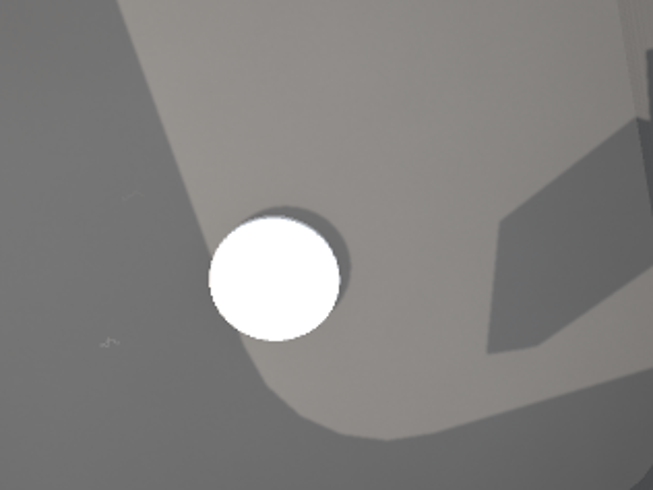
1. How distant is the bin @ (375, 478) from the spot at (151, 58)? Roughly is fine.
From the spot at (151, 58) to the bin @ (375, 478) it is 8 centimetres.
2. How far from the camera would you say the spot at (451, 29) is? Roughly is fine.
From the lens, the spot at (451, 29) is about 15 centimetres away.
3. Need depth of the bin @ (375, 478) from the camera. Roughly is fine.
The bin @ (375, 478) is at a depth of 17 centimetres.
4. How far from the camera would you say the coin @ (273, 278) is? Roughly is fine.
The range from the camera to the coin @ (273, 278) is 16 centimetres.
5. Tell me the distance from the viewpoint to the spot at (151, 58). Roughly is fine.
The distance between the lens and the spot at (151, 58) is 15 centimetres.
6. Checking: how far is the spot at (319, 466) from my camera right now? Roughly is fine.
The photo places the spot at (319, 466) at a depth of 17 centimetres.
